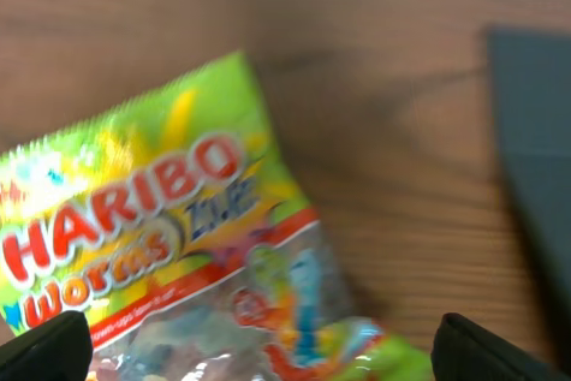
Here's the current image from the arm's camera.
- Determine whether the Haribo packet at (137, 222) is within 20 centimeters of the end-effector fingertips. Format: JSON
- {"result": true}
